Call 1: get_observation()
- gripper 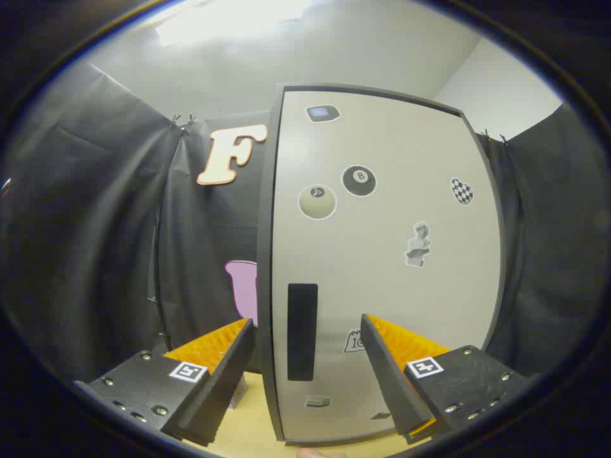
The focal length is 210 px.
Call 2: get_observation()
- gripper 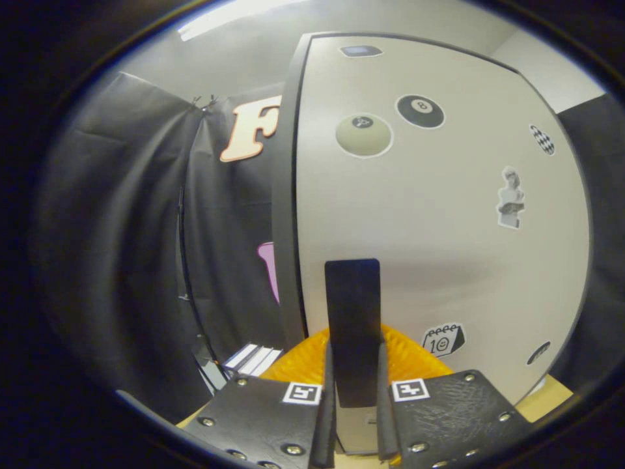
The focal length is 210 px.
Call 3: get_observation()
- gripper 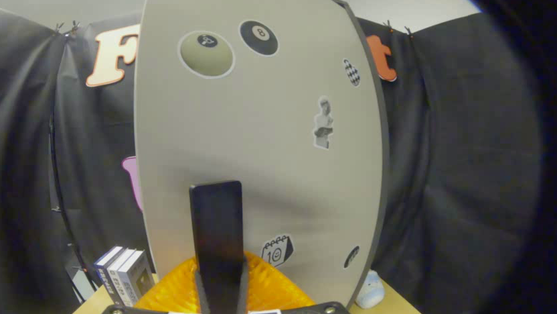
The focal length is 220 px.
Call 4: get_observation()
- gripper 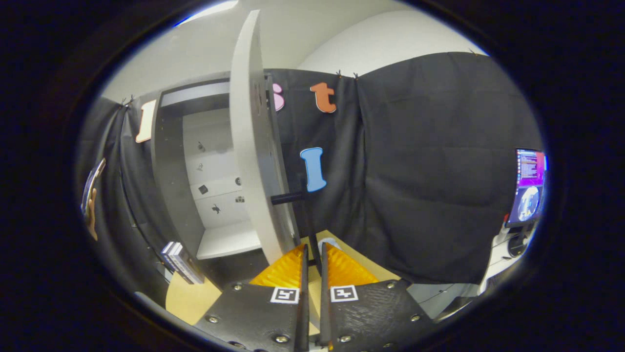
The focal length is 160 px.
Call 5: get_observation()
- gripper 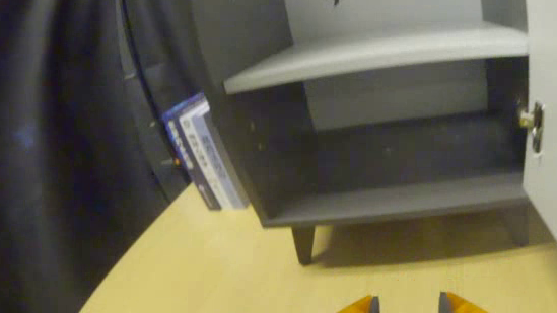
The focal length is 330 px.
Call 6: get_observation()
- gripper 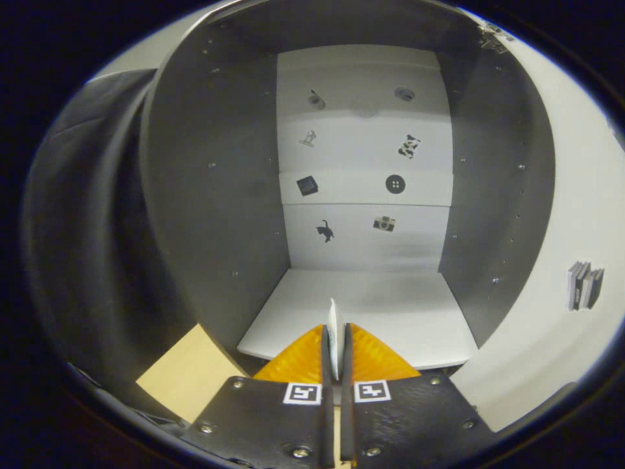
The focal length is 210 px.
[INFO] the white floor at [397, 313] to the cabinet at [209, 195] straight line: 32.4 cm
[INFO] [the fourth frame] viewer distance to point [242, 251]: 40.5 cm
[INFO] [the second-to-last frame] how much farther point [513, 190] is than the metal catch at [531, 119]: 4.8 cm
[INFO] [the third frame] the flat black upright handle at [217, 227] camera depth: 11.0 cm
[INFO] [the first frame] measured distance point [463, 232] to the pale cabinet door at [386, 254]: 11.5 cm
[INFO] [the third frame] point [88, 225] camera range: 49.6 cm
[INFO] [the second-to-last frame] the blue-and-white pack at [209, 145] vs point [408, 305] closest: point [408, 305]
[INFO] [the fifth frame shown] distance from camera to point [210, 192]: 67.3 cm
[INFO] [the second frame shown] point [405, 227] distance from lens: 12.7 cm
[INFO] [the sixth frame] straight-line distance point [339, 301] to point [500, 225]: 28.1 cm
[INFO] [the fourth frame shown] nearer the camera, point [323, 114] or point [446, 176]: point [446, 176]
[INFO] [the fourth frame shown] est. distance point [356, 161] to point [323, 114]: 45.1 cm
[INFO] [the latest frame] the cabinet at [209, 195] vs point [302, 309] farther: point [302, 309]
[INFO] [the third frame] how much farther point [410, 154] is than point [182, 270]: 76.5 cm
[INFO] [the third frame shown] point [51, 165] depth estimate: 45.8 cm
